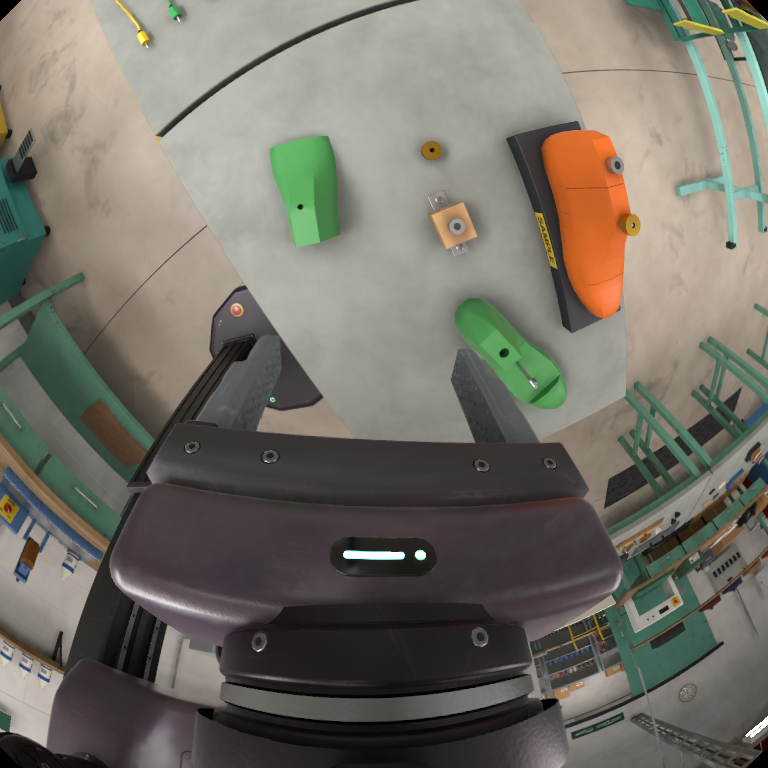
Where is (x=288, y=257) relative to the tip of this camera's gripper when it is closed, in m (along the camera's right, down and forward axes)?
(-0.121, -0.158, 0.231)

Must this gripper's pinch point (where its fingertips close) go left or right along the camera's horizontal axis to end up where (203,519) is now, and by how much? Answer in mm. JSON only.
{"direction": "left", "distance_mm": 27}

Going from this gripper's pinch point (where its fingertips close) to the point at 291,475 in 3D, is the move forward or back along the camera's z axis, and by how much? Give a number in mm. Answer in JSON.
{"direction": "back", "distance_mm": 98}

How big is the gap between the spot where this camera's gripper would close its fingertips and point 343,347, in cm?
31.8

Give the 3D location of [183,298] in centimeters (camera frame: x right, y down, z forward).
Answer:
(-87.9, -37.5, 117.2)

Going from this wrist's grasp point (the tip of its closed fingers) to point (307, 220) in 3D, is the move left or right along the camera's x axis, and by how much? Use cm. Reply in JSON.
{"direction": "left", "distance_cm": 7.6}

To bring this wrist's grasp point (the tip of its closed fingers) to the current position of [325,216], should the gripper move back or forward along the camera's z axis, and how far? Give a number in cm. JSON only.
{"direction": "forward", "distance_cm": 16.9}

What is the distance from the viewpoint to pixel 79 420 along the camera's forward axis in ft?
3.735

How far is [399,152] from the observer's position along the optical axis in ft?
1.070

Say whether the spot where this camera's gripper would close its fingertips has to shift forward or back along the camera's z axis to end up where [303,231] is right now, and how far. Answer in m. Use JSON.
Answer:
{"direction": "forward", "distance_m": 0.156}

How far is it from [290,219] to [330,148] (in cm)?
11.1

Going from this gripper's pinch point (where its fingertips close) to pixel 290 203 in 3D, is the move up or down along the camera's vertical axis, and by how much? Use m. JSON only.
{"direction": "up", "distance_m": 0.187}

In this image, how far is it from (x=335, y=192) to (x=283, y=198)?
6.5 centimetres

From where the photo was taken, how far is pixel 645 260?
1.142 meters

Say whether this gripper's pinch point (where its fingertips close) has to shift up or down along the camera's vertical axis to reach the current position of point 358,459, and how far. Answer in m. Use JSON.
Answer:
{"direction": "down", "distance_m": 0.031}

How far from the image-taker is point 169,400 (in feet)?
4.776

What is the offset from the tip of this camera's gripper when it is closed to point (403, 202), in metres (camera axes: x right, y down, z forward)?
(0.033, -0.220, 0.200)

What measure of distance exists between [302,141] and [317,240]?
139 mm

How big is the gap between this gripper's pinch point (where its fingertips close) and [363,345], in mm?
315

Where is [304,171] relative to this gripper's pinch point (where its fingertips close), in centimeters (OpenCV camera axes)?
(-8.4, -23.3, 14.1)
